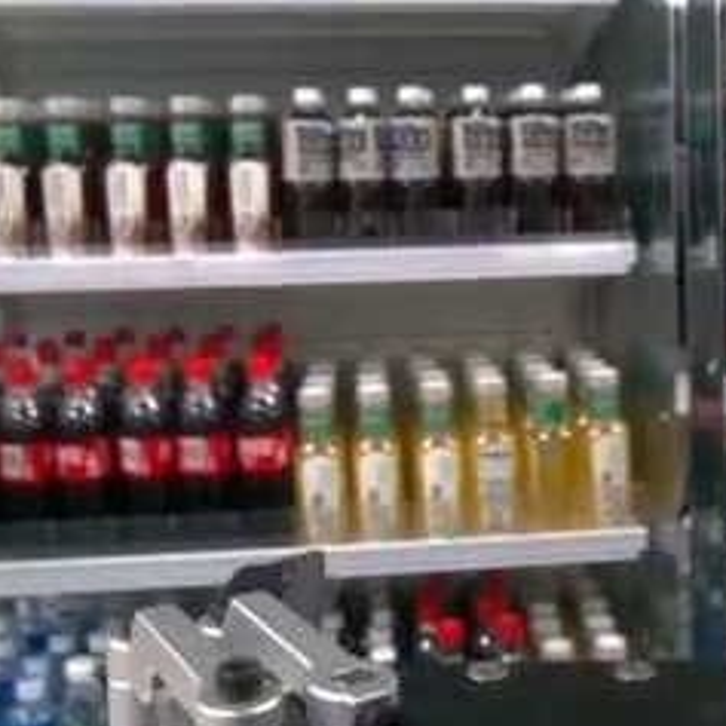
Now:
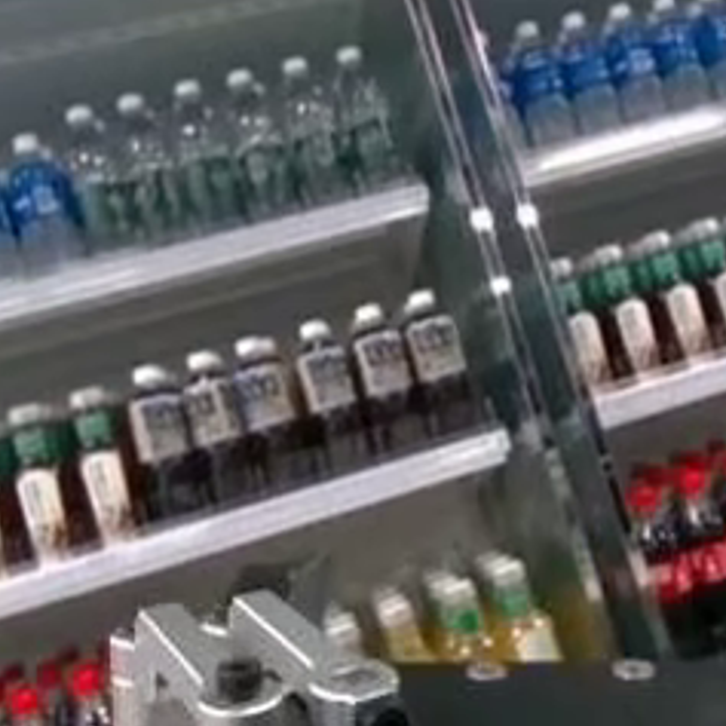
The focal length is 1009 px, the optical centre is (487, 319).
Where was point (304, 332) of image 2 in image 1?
[466, 94]
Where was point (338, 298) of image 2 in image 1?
[498, 61]
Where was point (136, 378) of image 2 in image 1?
[295, 97]
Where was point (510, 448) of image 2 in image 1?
[634, 262]
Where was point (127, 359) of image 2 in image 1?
[289, 69]
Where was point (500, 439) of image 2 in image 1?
[627, 251]
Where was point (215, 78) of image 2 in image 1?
out of view
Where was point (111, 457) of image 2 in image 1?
[259, 168]
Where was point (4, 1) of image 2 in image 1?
out of view
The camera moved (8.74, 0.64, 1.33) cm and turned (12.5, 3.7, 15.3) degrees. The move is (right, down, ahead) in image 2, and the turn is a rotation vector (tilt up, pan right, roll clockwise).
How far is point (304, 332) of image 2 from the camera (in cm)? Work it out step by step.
Same point in image 1: (466, 94)
Lens distortion: small
Without the rotation = (466, 94) rotated by (-12.5, -3.7, -15.3) degrees = (374, 337)
Disparity in x = 374 - 304 = 70 px
Pixels from centre = 374 - 487 = -113 px
Depth = (focal length * move right - pixels from centre * move ahead) / disparity = (1009 * 8.74 - (-113) * 1.33) / 70 = (8818.66 - (-150.29)) / 70 = 8968.95 / 70 = 128.1 cm
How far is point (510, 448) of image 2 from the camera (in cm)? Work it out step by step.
Same point in image 1: (634, 262)
Lens distortion: small
Without the rotation = (634, 262) rotated by (-12.5, -3.7, -15.3) degrees = (579, 452)
Disparity in x = 579 - 510 = 69 px
Pixels from centre = 579 - 487 = 92 px
Depth = (focal length * move right - pixels from centre * move ahead) / disparity = (1009 * 8.74 - 92 * 1.33) / 69 = (8818.66 - 122.36) / 69 = 8696.3 / 69 = 126.0 cm
